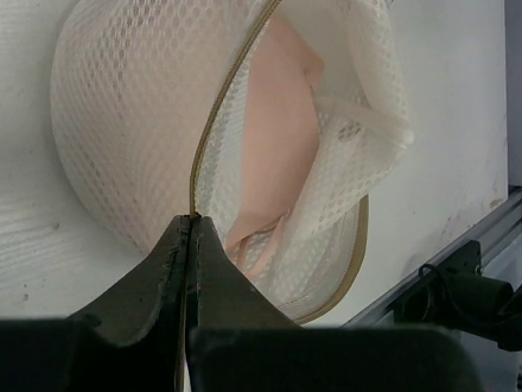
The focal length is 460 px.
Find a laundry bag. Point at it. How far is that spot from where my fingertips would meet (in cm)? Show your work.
Where the fingertips would meet: pixel (199, 220), depth ≈ 14.8 cm
Laundry bag: pixel (229, 83), depth ≈ 15.3 cm
Forward = object depth - fingertip depth = 15.3 - 14.8 = 0.5 cm
Right of the fingertips ≈ 1.0 cm
Down from the fingertips ≈ -4.4 cm
Total distance = √(forward² + right² + down²) = √(0.5² + 1.0² + (-4.4)²) = 4.5 cm
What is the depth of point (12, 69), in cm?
21.5
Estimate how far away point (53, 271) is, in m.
0.232
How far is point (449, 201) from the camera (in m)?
0.542
